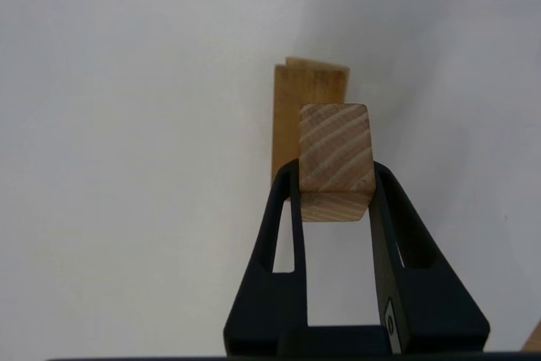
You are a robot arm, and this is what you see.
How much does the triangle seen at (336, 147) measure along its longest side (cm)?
around 4.5 cm
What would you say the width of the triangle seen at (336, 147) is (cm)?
around 2.5 cm
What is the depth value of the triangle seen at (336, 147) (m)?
around 0.109 m
